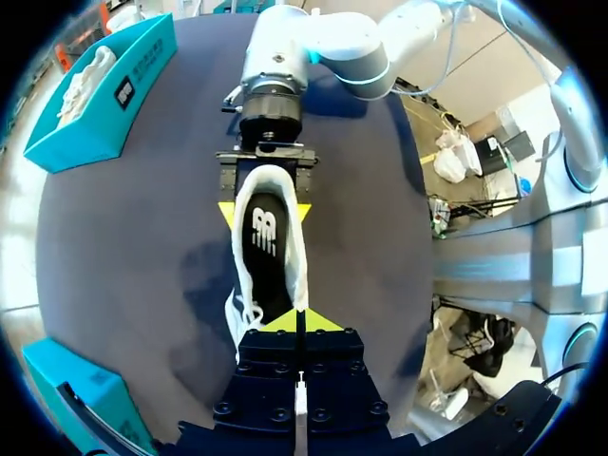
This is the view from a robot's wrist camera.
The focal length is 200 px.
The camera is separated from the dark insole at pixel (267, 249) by 251 mm.
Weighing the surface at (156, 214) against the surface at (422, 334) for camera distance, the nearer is the surface at (156, 214).
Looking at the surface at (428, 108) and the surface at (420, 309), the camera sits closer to the surface at (420, 309).
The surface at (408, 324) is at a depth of 335 mm.
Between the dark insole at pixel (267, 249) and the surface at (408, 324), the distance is 316 mm.
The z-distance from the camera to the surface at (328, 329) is 82 mm.
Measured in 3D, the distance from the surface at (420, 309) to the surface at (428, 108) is 2462 mm.
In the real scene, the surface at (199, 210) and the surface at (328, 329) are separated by 260 mm, point to point.
